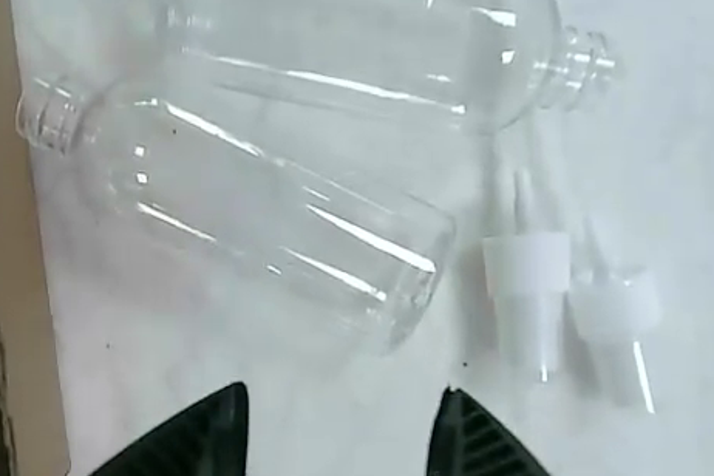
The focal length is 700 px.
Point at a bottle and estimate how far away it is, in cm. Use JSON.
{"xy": [359, 251], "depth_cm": 20.5}
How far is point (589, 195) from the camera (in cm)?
20.1
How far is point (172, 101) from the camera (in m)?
0.198
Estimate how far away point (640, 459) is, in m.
0.213
